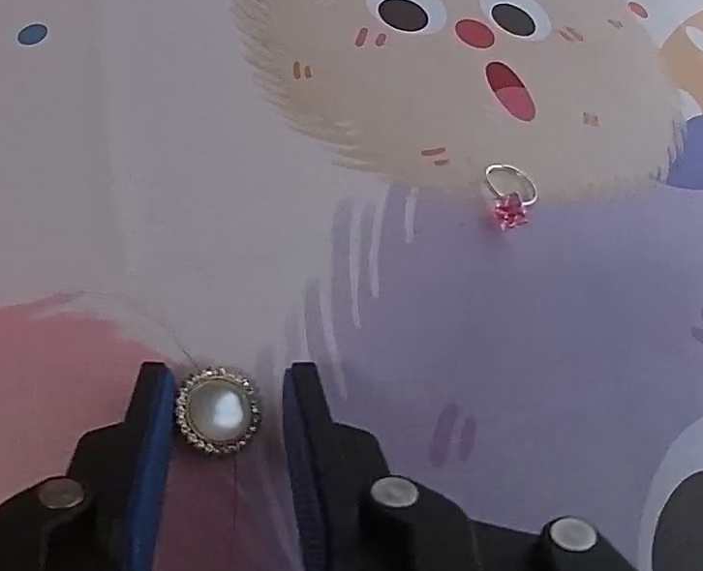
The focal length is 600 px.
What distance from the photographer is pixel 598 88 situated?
0.647 ft

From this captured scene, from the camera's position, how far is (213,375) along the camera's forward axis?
0.424ft

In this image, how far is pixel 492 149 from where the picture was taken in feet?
0.573

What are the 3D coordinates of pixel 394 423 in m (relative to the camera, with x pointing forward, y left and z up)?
(0.136, -0.011, -0.032)

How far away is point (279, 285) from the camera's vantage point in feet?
0.474

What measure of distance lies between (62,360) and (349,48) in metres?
0.129

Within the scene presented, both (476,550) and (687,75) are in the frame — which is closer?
(476,550)

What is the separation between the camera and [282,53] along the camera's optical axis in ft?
0.579

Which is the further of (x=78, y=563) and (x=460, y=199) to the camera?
(x=460, y=199)

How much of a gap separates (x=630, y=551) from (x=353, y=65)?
164 mm

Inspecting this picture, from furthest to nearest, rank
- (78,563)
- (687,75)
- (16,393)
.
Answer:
(687,75) > (16,393) > (78,563)

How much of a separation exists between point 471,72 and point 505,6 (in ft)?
0.152

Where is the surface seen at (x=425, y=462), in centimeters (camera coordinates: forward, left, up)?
(13.4, -1.8, -4.1)

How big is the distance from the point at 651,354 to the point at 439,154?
0.283ft

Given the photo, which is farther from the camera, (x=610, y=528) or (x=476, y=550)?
(x=610, y=528)

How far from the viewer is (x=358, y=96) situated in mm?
174

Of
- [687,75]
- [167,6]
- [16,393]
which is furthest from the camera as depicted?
[687,75]

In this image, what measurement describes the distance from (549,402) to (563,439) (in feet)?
0.034

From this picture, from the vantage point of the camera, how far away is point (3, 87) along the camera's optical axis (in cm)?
15.3

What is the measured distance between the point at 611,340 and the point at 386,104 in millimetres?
96

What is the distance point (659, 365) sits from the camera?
15.5cm

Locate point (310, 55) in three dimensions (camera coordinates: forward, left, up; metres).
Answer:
(0.178, 0.011, 0.072)

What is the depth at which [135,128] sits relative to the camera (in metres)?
0.155
